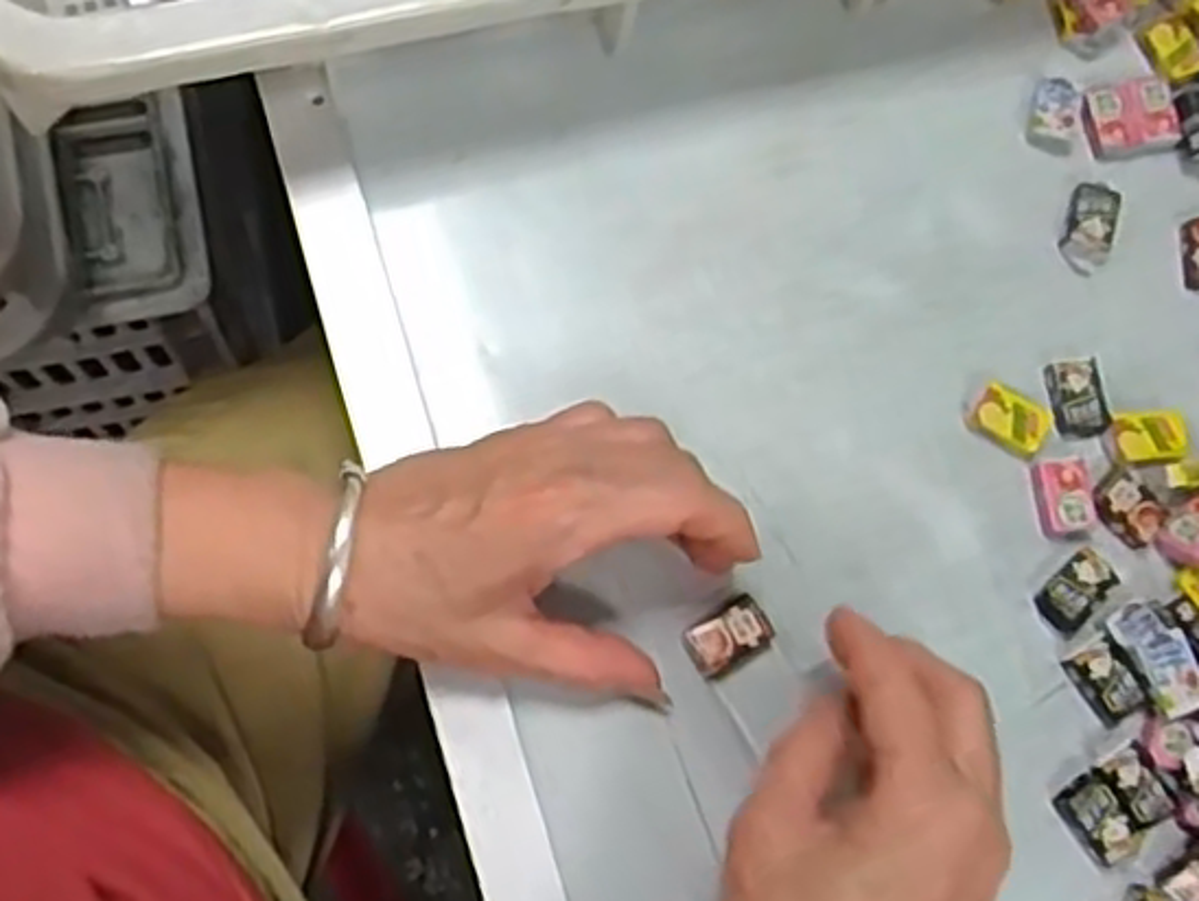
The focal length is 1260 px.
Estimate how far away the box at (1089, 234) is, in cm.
46.2
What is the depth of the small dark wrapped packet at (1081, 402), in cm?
44.2
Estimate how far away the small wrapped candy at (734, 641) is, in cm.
40.9
